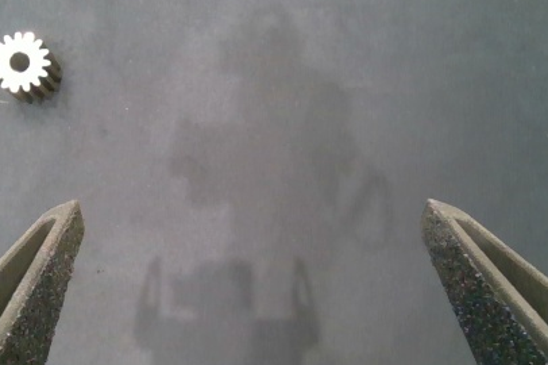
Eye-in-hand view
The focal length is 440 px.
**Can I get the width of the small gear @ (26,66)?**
About 4.1 cm

